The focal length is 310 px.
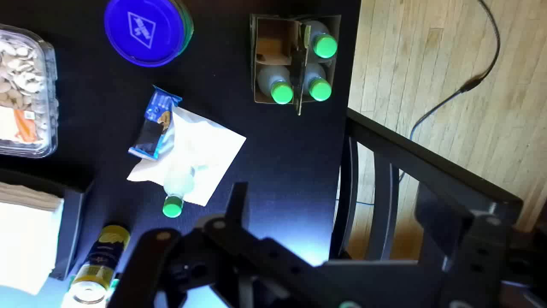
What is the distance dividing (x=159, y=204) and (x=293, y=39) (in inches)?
15.93

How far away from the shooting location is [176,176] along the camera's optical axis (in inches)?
23.30

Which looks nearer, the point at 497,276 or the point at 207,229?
the point at 497,276

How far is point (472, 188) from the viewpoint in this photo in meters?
0.43

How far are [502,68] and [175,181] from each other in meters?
1.60

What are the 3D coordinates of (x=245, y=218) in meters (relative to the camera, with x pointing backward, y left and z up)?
(-0.138, 0.013, -0.028)

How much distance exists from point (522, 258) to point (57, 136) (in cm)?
62.7

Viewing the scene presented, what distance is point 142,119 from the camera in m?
0.54

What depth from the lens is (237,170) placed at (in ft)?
2.02

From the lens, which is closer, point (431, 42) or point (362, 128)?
point (362, 128)

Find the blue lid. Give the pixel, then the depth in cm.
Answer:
(143,32), 37.5 cm

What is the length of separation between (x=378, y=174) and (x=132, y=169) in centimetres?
46.1

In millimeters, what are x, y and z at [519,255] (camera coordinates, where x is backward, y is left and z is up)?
(-112, -87, -36)

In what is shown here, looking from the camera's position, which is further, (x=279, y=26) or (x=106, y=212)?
(x=106, y=212)

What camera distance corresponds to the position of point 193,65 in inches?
20.39

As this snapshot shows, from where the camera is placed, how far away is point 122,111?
0.53m

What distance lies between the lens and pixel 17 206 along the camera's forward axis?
0.48 m

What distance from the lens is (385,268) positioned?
9.4 centimetres
